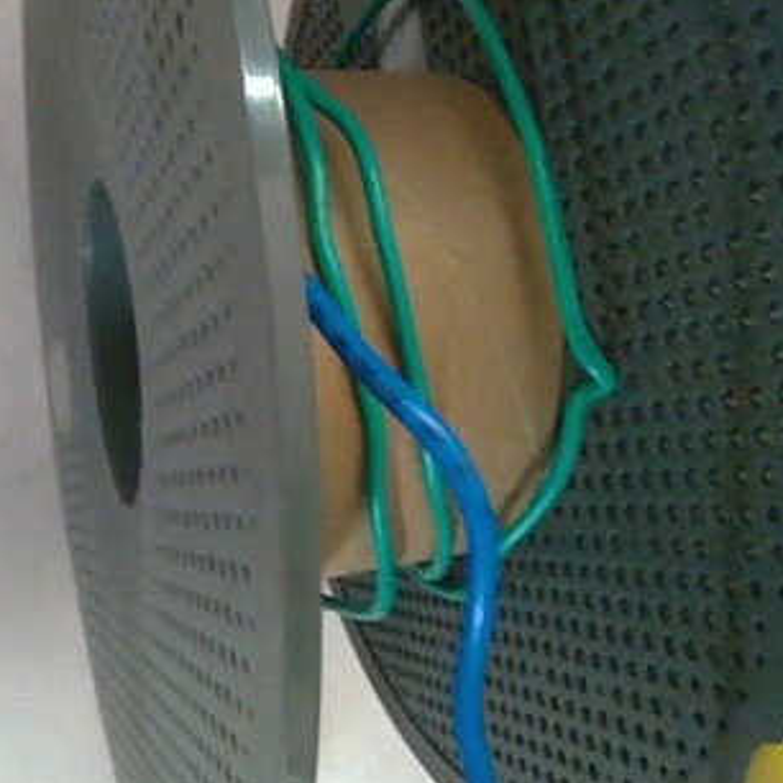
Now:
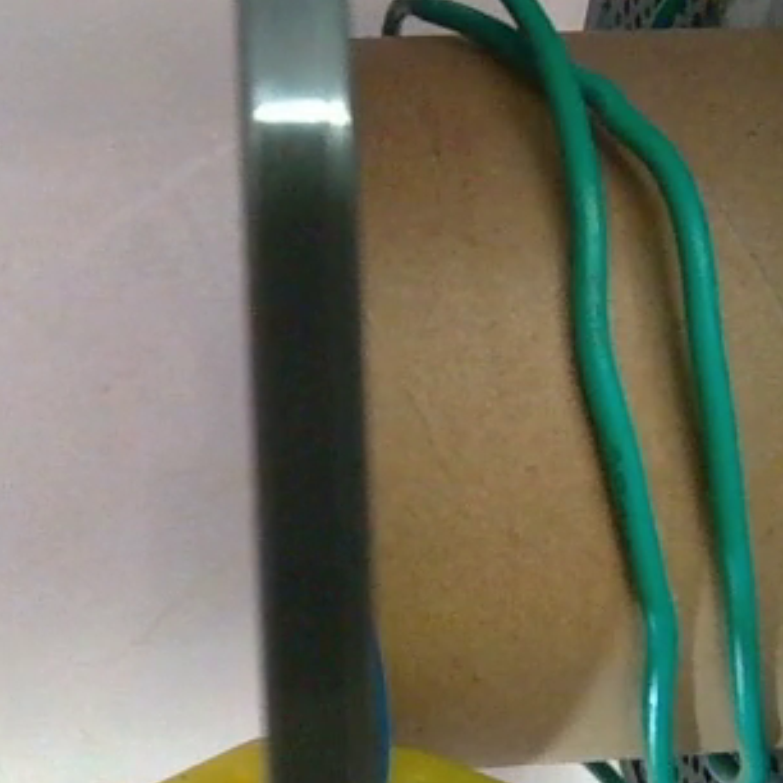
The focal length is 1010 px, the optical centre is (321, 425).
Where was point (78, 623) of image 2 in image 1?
out of view
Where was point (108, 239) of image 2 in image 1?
out of view
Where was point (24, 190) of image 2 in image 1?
out of view
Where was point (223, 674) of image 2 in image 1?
out of view
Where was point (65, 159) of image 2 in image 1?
out of view
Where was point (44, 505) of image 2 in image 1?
out of view
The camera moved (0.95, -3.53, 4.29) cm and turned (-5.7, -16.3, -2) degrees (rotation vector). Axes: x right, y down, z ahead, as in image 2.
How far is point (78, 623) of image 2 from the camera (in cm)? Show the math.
Same point in image 1: out of view, so can't triangulate
Estimated depth: about 22.7 cm
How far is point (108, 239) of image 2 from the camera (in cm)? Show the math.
Same point in image 1: out of view, so can't triangulate
Estimated depth: about 22.2 cm
